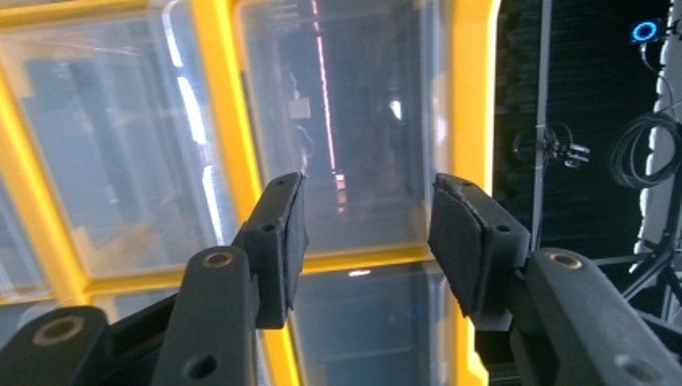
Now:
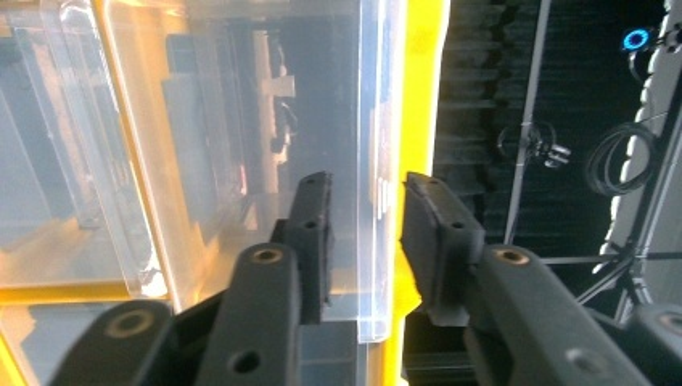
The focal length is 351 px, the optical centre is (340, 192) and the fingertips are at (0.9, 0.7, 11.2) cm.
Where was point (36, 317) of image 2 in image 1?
[118, 304]
